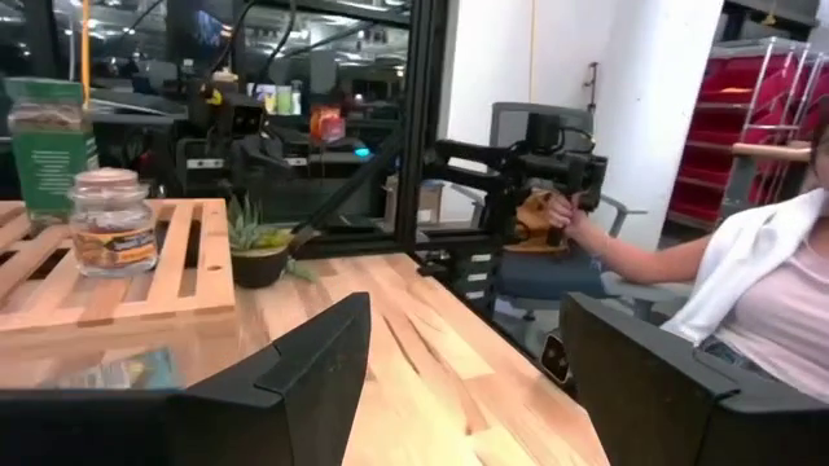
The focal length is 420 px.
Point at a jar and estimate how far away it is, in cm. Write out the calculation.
Location: (110, 220)
Edge pixels: (106, 168), (118, 276)
Apparent span = √((118 − 106)² + (276 − 168)²) = 109 px
True span ≈ 6.4 cm
Distance = focal length × true span ÷ apparent span = 420 × 6.4 ÷ 109 = 24.7 cm
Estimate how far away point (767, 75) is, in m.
3.56
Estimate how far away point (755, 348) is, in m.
0.78
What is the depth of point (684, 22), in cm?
295.2
